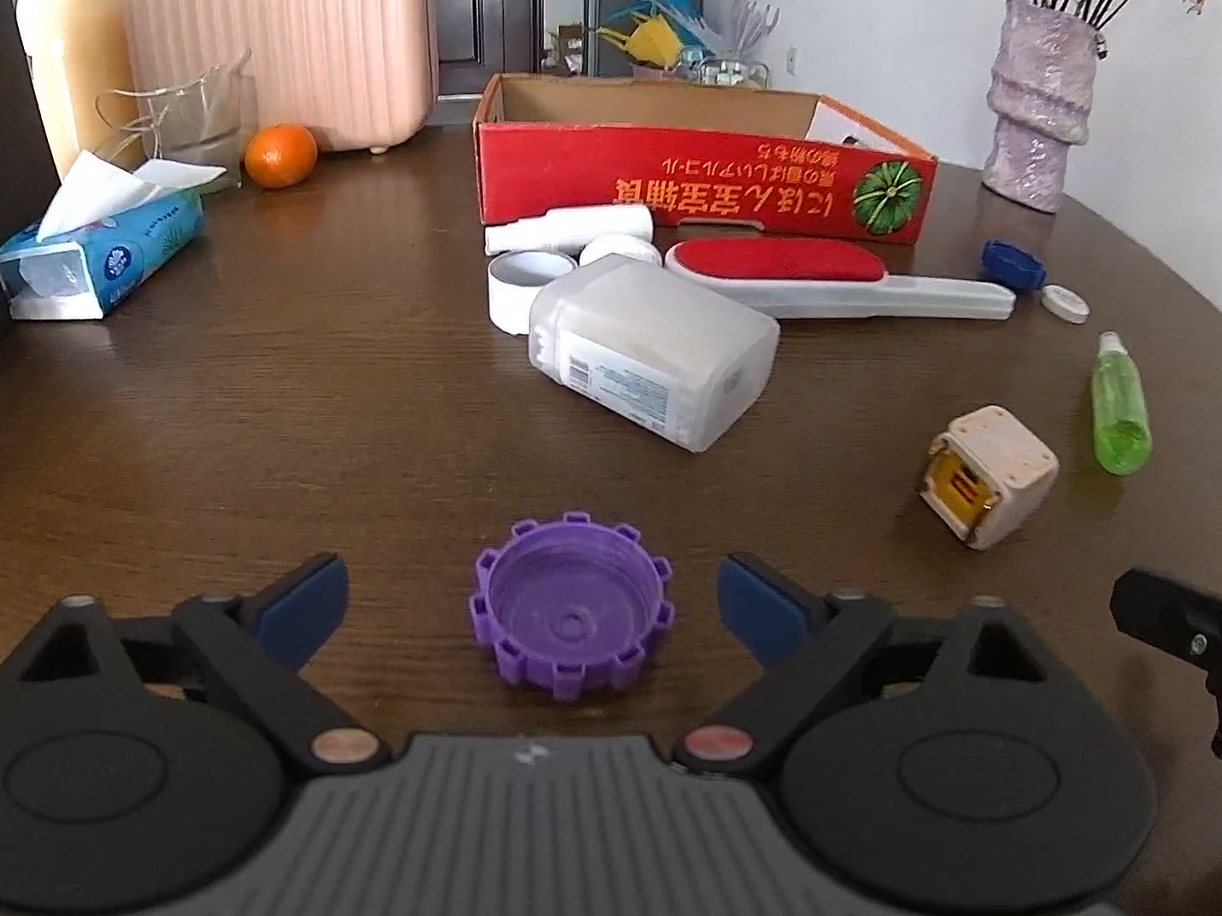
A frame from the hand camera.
<question>Were the photo reflected across its vertical midline, where would the thermos end up, left or right?</question>
<answer>right</answer>
<question>If the wrist camera rolled 180 degrees about its lens axis, on which side of the purple toothed cap at pixel (571, 624) would the thermos appear, right or left?</question>
<answer>right</answer>
<question>With scissors working down from the picture's top, which of the tissue pack or the thermos do they reach first?</question>
<answer>the thermos</answer>
<question>Which direction, left or right, would you tug the tissue pack to get it nearer the middle of the image?</question>
<answer>right</answer>
<question>Splitting the photo down the middle, which half would be safe to throw away if the tissue pack is needed, left or right?</question>
<answer>right</answer>
<question>After mirroring the image top-to-bottom, which would appear higher, the purple toothed cap at pixel (571, 624) or the thermos?</question>
<answer>the purple toothed cap</answer>
